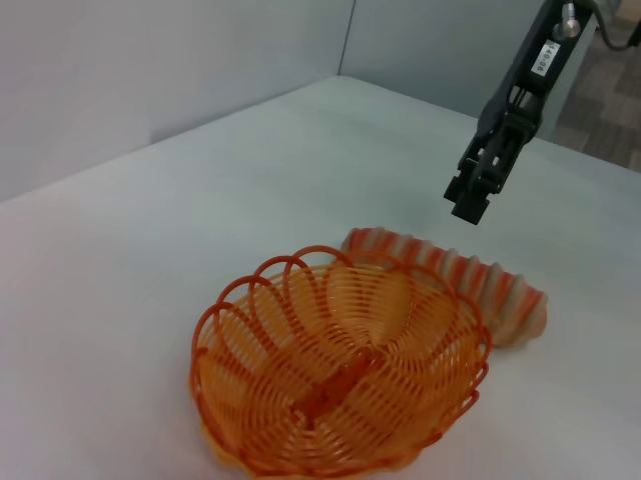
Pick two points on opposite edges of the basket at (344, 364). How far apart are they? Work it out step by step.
Real span ~ 14.1 cm
Edge pixels: (191, 362), (486, 362)
Span in pixels = 486 - 191 = 295 px
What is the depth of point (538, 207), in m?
0.573
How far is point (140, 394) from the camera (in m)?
0.305
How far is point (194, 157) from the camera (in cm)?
54.0
